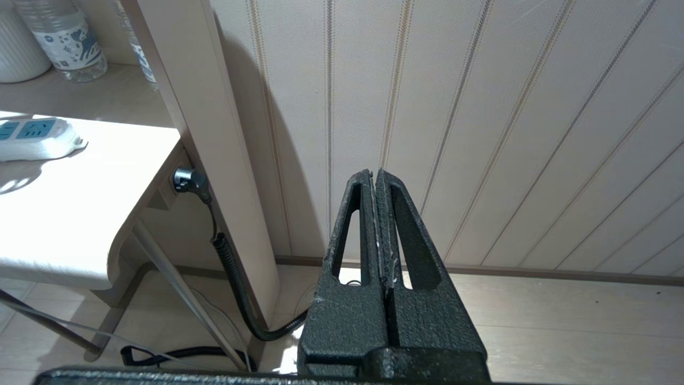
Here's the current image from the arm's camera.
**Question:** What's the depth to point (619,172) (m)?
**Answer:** 0.738 m.

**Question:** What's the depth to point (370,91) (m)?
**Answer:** 0.646 m.

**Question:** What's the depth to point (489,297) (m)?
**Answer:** 1.077 m.

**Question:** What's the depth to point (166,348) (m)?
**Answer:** 0.986 m.

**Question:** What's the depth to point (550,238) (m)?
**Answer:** 0.926 m.

